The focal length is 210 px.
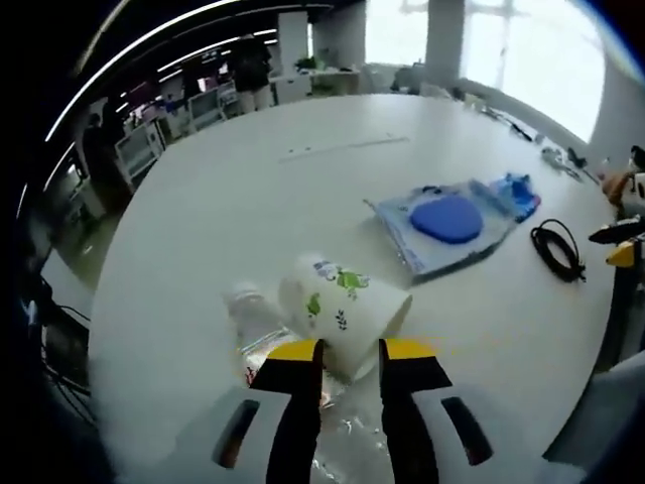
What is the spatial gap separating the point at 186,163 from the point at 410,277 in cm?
59.9

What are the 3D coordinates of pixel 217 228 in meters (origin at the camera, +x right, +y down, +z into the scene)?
(-0.177, -0.029, 0.262)

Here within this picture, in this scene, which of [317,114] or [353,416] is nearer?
[353,416]

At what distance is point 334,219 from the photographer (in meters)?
0.263

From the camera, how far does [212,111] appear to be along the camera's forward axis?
5.742ft

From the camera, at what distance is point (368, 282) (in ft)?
0.445

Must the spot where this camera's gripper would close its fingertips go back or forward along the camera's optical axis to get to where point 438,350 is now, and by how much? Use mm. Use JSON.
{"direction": "forward", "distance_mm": 34}

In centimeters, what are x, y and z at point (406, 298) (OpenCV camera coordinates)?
(3.9, 3.1, 12.7)

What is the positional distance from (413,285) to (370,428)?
137mm

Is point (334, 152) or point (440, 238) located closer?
point (440, 238)

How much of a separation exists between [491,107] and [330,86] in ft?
8.928

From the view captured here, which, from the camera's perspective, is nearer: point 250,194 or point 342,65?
point 250,194

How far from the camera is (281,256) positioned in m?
0.228

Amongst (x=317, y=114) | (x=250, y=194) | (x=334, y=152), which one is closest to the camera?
(x=250, y=194)

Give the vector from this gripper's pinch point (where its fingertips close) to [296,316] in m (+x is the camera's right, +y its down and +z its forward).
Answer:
(-0.029, -0.005, 0.014)

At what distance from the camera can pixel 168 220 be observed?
0.283m

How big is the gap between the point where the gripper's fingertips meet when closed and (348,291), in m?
0.026

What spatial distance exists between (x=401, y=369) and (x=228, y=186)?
376 millimetres

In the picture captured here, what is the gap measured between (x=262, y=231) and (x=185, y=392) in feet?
0.686

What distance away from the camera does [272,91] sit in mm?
2085

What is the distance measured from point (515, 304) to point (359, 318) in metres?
0.194

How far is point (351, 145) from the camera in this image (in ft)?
1.337

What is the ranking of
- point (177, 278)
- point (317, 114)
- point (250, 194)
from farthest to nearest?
point (317, 114), point (250, 194), point (177, 278)

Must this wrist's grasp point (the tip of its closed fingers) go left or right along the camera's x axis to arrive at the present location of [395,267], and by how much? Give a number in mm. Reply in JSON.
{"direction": "right", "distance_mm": 56}

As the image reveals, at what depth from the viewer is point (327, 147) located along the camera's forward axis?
40.2cm

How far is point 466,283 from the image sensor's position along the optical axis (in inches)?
7.82

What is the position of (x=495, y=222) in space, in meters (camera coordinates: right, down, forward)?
(0.213, -0.038, 0.244)
